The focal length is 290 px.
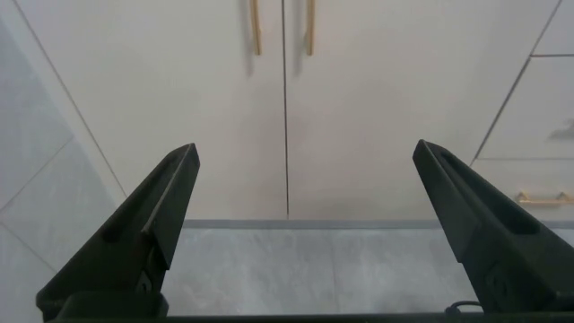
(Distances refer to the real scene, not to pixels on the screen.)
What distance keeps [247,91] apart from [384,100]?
247 mm

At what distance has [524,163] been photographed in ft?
2.044

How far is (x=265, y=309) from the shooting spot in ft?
2.296

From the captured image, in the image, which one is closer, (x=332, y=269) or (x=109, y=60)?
(x=109, y=60)

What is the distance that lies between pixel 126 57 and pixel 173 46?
87 mm

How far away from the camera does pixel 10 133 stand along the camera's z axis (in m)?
0.453

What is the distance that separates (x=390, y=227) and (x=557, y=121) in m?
0.455

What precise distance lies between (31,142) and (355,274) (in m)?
0.750

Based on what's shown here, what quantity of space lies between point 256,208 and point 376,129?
1.133 feet

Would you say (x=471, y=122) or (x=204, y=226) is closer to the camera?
(x=471, y=122)

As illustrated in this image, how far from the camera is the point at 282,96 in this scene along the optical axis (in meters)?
0.518

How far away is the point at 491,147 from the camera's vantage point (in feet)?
1.944

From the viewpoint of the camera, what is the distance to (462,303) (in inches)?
27.71

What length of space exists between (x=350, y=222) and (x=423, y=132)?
35.7 centimetres

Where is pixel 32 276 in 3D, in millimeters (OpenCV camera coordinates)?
(-444, 193, 503)

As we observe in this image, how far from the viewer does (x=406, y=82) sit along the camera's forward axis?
0.498 m

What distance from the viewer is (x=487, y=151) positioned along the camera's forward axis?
1.968ft

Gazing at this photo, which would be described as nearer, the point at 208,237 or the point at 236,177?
the point at 236,177

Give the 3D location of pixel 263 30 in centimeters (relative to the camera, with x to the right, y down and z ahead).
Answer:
(-3.3, -20.9, 44.2)

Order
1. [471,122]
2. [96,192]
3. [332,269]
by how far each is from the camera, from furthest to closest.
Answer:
[332,269], [96,192], [471,122]

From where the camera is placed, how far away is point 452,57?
0.468m

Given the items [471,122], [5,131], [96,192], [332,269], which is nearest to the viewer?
[5,131]

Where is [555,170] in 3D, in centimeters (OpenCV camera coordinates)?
(60.9, 0.7, 63.6)
